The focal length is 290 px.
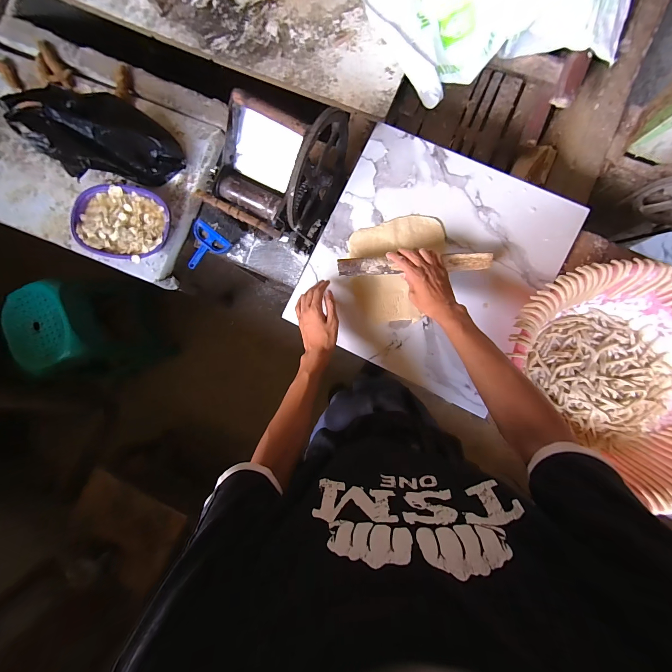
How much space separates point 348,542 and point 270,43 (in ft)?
4.236

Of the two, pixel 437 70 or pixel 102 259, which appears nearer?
pixel 437 70

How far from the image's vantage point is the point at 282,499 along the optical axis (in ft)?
1.073

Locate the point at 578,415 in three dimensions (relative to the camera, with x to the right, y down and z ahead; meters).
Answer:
(0.497, 0.163, 0.597)

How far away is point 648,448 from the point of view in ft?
1.855

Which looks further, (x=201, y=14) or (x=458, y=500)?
(x=201, y=14)

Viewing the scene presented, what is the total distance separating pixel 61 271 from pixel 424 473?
1.624 m

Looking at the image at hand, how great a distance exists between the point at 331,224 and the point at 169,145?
2.152ft

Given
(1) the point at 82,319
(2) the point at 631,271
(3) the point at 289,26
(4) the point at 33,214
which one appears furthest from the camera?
(1) the point at 82,319

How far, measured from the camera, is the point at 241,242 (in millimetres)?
911

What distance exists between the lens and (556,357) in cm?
60.8

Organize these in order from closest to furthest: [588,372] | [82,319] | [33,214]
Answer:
[588,372] < [33,214] < [82,319]

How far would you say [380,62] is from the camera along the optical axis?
0.877m

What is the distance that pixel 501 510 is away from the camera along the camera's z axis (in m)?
0.293

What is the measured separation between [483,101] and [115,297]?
178.7 cm

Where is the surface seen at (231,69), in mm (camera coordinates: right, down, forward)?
(-330, -840, 916)

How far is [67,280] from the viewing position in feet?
4.203

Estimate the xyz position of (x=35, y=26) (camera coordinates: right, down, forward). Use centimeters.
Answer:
(-101.9, -104.9, 98.7)

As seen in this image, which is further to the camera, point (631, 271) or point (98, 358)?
point (98, 358)

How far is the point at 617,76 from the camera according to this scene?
84.1 cm

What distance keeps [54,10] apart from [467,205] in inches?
58.96

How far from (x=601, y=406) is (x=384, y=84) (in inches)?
40.15

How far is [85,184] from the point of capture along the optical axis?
3.259ft
